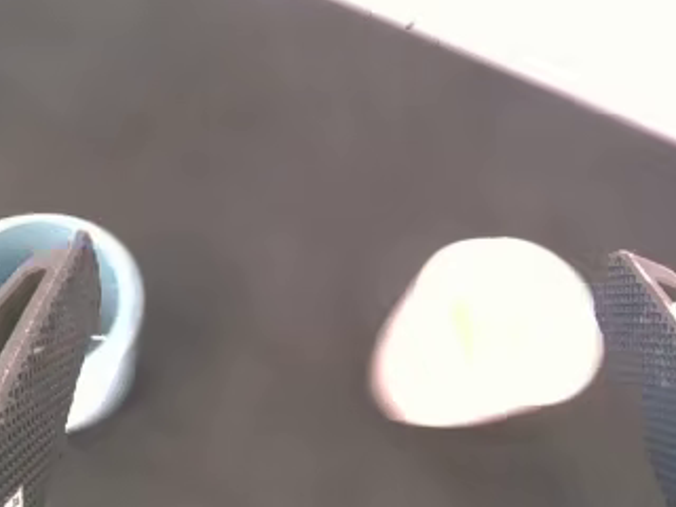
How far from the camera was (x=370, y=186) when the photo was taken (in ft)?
1.488

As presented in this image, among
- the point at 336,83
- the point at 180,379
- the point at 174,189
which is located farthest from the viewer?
the point at 336,83

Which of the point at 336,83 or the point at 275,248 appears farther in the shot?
the point at 336,83

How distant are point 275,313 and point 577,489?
20.5cm

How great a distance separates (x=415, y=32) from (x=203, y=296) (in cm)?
27.2

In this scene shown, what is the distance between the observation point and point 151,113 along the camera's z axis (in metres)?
0.430

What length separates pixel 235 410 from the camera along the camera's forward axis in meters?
0.362

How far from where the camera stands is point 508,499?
0.386 m

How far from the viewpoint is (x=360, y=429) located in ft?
1.238

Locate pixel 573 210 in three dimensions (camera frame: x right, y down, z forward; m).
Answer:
(0.166, -0.030, 0.499)

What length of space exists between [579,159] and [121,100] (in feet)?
1.081

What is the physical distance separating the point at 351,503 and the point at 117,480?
0.401ft

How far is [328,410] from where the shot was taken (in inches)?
14.84

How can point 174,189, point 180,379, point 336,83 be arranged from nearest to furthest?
1. point 180,379
2. point 174,189
3. point 336,83

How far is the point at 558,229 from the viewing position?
485 mm

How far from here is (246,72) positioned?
466mm

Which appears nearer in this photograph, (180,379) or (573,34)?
(180,379)

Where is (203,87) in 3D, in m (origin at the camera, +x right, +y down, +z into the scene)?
(-0.088, -0.108, 0.451)

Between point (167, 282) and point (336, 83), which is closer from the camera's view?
point (167, 282)

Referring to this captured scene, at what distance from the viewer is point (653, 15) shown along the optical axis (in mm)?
517

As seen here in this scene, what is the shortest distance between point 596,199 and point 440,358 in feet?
0.872

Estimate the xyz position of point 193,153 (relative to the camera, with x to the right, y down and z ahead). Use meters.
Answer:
(-0.090, -0.062, 0.426)

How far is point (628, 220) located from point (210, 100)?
0.310 meters
